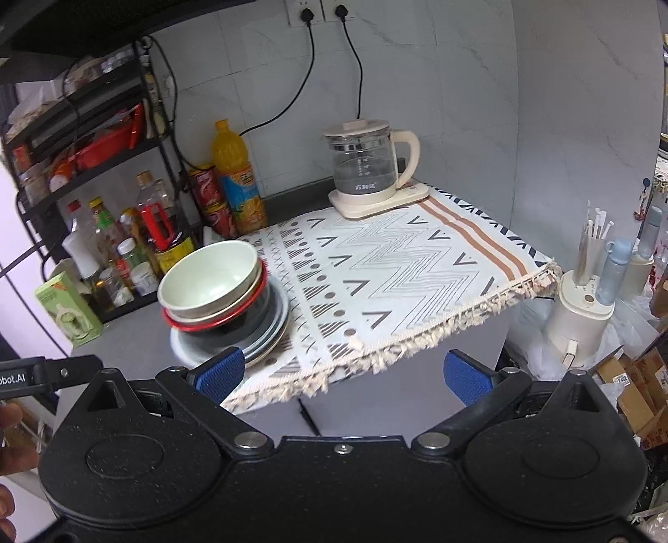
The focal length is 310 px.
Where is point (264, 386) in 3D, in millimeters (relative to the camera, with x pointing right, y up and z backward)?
(-105, -149, -389)

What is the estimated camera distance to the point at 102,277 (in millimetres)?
514

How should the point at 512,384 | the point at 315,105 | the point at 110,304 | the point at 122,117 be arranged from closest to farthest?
1. the point at 512,384
2. the point at 122,117
3. the point at 110,304
4. the point at 315,105

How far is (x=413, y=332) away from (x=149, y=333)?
482 millimetres

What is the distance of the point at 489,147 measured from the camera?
0.960m

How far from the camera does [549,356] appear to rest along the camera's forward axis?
2.425 ft

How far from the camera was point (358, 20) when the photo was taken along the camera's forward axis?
0.588m

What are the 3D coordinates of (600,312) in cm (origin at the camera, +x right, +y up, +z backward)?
(71.2, -10.5, -63.7)

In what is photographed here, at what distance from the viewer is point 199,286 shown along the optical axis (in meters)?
0.444

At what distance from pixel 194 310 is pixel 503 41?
3.863 feet

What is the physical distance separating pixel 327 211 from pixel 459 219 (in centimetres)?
30.7

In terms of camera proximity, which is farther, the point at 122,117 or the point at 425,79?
the point at 425,79

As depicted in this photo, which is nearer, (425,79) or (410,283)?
(410,283)

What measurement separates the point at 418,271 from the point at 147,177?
53.6cm

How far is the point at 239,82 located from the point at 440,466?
76.8 centimetres

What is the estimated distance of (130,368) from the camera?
441 millimetres

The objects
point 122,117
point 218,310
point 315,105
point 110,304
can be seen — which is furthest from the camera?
point 315,105

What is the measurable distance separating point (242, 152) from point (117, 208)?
35.4 centimetres

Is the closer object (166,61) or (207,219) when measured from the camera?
(166,61)

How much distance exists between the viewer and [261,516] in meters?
0.036

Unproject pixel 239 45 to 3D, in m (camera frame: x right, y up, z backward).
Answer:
(-0.236, 0.521, -0.536)

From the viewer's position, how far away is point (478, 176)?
3.321 ft

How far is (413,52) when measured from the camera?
2.241 ft
